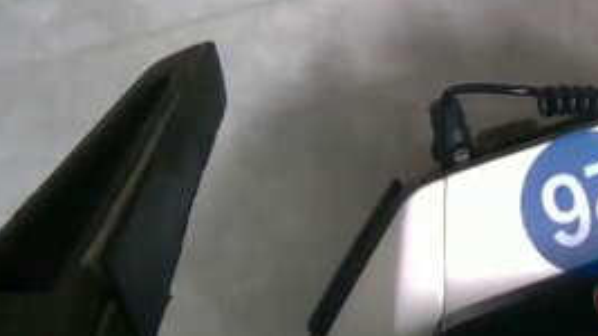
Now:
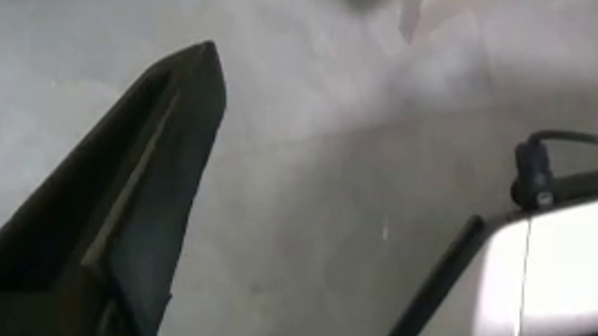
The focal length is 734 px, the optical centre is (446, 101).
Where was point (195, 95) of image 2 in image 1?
on the gripper
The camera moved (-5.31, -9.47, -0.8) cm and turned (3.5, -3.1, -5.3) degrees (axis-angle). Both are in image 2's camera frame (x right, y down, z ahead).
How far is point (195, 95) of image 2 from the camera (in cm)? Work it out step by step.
Same point in image 1: it moves with the camera, so can't triangulate
Depth ≈ 17.4 cm
